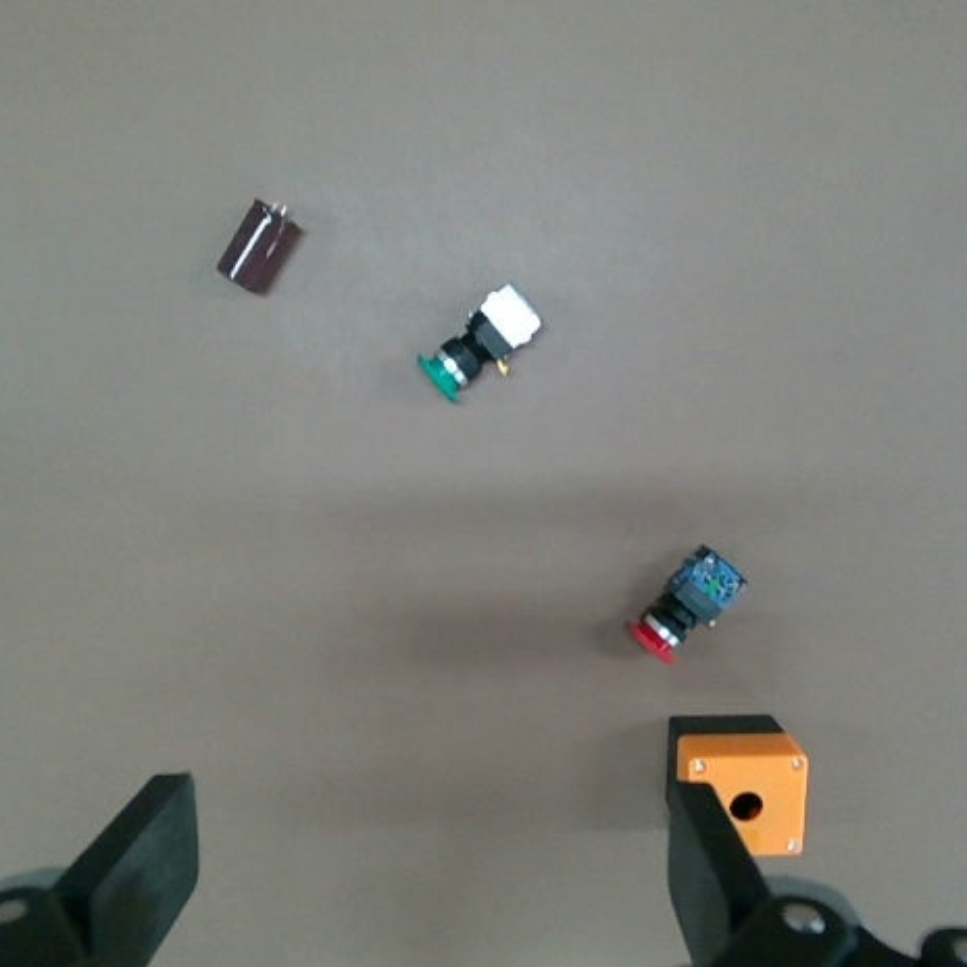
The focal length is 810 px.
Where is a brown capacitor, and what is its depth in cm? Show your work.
Pixel: (253, 259)
Edges: (238, 282), (284, 208)
Span in pixels = √((284 - 238)² + (282 - 208)²) = 87 px
Actual span ≈ 5.4 cm
Depth = focal length · actual span / span in pixels = 810 · 5.4 / 87 = 50.3 cm
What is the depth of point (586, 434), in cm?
54.1
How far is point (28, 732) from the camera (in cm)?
57.7
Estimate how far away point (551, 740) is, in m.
0.58
